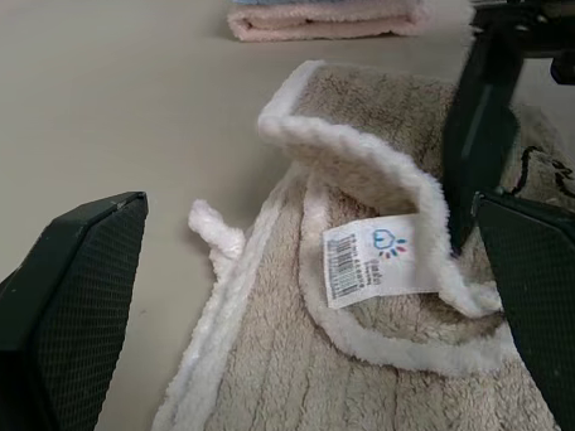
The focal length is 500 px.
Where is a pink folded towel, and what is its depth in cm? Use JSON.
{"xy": [323, 17], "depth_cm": 38.2}
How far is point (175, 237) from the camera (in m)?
0.198
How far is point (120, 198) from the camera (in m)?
0.094
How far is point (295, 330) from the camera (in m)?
0.153
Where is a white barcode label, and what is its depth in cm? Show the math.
Pixel: (366, 258)
Edges: (324, 268), (416, 252)
Size in the image = sqrt((416 - 324)**2 + (268 - 252)**2) = 93 px
Physical size ~ 2.7 cm
Distance = focal length * physical size / size in the image = 500 * 2.7 / 93 = 14.5 cm
